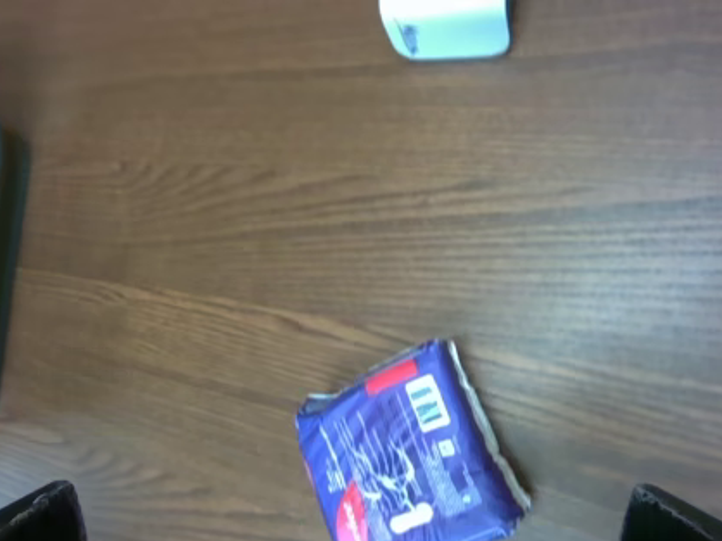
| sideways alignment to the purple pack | Right by 1.7 in. |
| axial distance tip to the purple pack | 7.9 in. |
